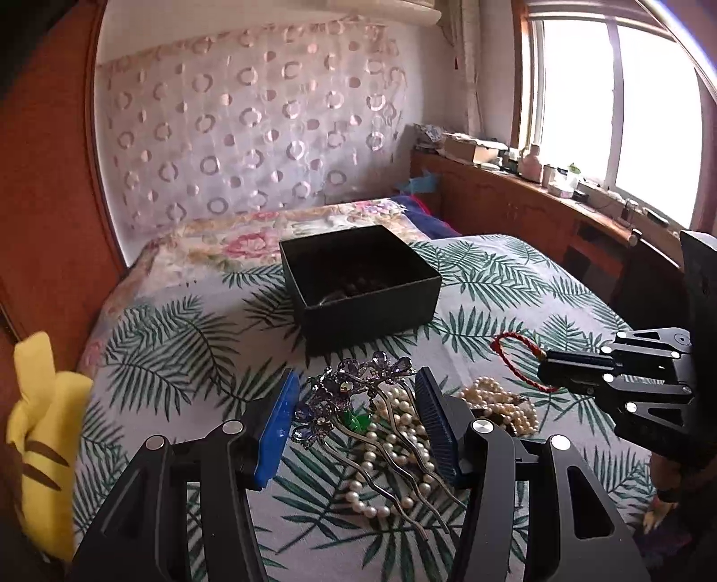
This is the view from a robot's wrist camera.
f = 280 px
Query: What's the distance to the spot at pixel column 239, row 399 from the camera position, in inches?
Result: 7.9 in
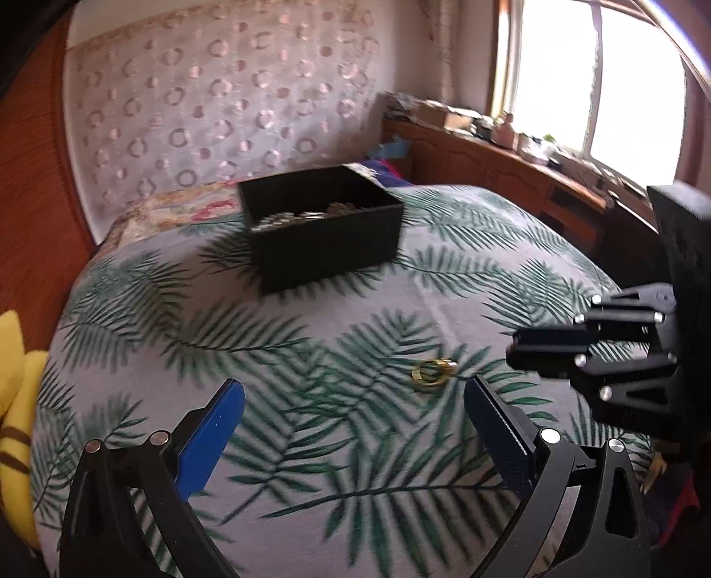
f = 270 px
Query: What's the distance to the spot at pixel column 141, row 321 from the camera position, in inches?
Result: 7.1 in
